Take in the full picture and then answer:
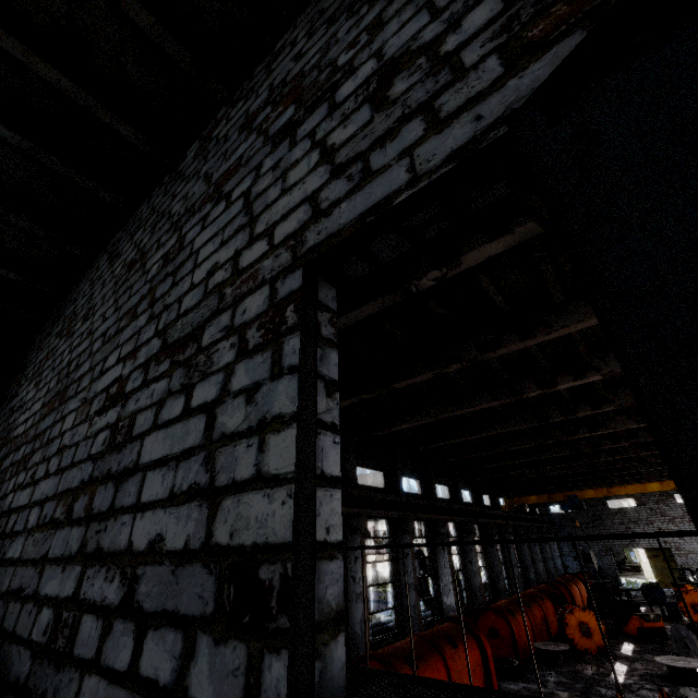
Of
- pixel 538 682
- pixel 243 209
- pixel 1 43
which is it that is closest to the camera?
pixel 538 682

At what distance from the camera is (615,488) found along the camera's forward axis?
29391 mm

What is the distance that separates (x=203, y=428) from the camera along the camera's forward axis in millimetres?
2049

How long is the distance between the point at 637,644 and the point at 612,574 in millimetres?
26691

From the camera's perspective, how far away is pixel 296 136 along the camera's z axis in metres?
2.81

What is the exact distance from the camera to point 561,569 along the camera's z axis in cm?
4225

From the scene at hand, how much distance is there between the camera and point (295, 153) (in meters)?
2.70

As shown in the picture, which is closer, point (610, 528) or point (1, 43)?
point (1, 43)

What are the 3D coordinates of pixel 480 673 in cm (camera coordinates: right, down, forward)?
(499, 1232, 1325)

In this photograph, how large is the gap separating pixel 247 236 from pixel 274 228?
0.37 m

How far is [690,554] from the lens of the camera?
3650 cm

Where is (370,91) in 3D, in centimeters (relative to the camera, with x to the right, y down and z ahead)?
(14, -169, 229)

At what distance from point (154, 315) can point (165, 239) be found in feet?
4.48

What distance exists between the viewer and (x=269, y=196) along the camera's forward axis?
8.86ft

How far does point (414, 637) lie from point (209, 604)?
48.6ft

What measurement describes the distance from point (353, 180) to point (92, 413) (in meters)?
3.44

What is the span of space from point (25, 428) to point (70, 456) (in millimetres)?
3032

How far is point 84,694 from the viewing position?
1.82 m

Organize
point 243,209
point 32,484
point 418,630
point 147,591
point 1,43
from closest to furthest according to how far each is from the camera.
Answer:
point 147,591 < point 243,209 < point 32,484 < point 1,43 < point 418,630

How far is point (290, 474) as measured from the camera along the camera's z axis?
57.5 inches

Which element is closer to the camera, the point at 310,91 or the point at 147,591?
the point at 147,591

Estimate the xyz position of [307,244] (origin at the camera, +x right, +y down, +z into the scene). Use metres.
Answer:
(-0.25, -0.62, 2.07)

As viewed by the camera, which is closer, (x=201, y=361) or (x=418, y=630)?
(x=201, y=361)
